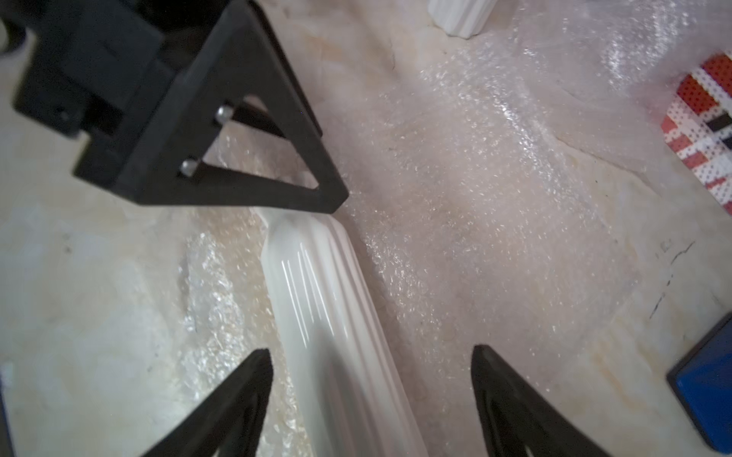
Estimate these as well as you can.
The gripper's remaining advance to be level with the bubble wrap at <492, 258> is 5.6 inches.
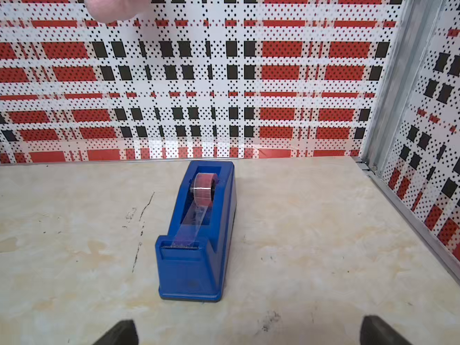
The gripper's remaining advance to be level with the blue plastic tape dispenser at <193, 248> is 3.8 inches.
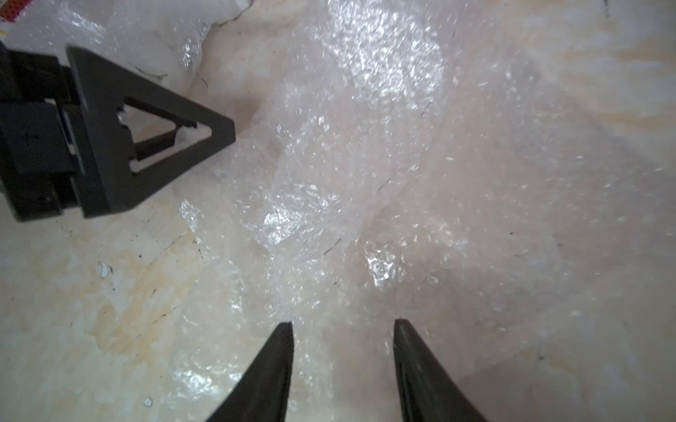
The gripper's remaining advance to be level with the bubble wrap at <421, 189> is 3.6 inches.
